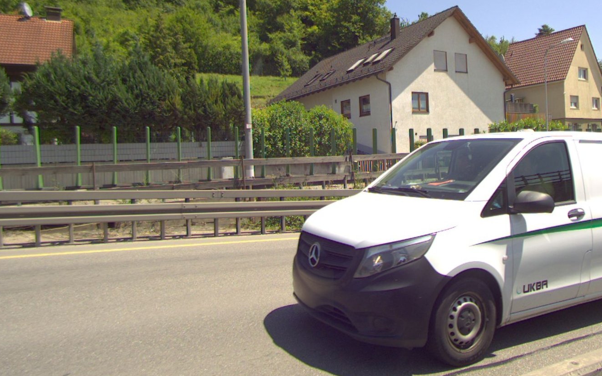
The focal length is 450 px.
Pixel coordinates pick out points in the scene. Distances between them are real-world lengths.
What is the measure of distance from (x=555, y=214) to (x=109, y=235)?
7.91m

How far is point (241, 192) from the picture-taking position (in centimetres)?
964

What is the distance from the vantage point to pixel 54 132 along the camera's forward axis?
16.7 metres

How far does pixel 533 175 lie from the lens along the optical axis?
5.45 meters

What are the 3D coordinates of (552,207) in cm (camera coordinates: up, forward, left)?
(-18, 385, -228)

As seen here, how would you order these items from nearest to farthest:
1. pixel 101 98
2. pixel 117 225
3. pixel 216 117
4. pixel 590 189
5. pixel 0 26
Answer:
pixel 590 189 → pixel 117 225 → pixel 101 98 → pixel 216 117 → pixel 0 26

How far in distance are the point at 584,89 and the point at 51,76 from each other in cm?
4382

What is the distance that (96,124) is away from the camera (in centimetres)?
1745

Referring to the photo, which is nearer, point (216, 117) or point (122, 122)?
point (122, 122)

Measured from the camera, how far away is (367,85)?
92.2 ft

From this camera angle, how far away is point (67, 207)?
27.1ft

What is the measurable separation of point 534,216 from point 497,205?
1.16 feet

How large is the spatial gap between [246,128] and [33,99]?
727 centimetres

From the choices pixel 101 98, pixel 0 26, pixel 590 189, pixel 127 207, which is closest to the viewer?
pixel 590 189

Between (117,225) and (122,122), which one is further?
(122,122)

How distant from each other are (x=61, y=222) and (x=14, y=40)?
2360 centimetres

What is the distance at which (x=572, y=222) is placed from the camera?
387cm

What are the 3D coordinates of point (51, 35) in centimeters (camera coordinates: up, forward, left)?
(903, 2884, 1513)

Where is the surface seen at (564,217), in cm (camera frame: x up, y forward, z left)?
(-26, 386, -240)

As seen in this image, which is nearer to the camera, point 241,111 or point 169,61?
point 241,111

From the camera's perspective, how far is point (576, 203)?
3873mm

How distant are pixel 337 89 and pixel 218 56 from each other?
2736cm

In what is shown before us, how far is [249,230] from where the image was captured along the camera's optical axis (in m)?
9.84
